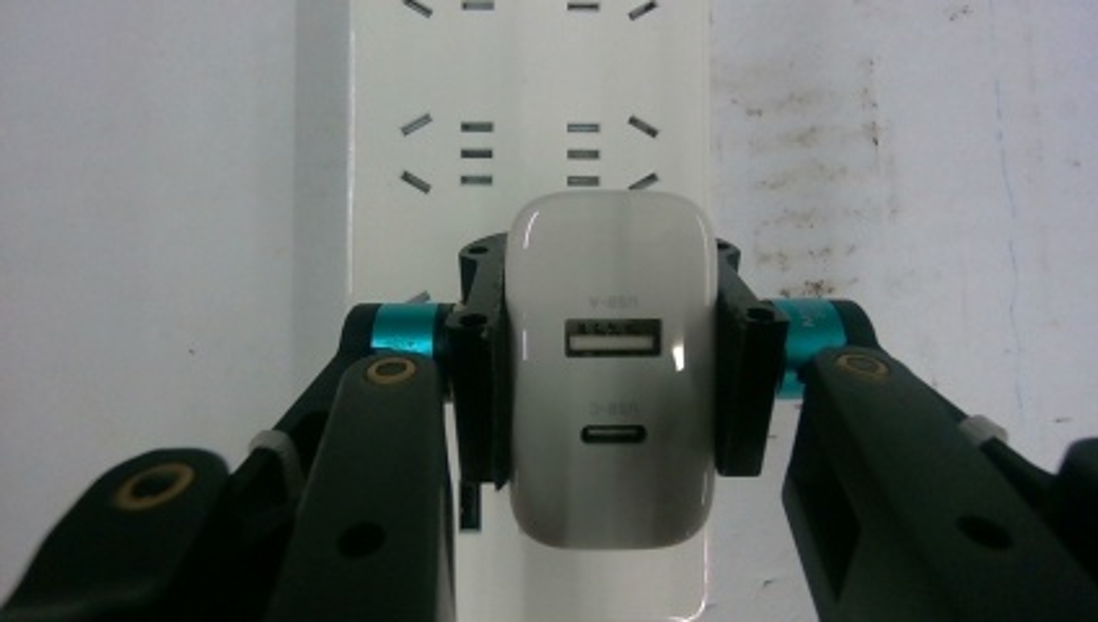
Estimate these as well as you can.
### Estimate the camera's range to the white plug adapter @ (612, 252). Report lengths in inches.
about 3.6 in

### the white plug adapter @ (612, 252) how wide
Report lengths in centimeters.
about 3.3 cm

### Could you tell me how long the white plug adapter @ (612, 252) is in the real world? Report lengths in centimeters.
about 6.0 cm

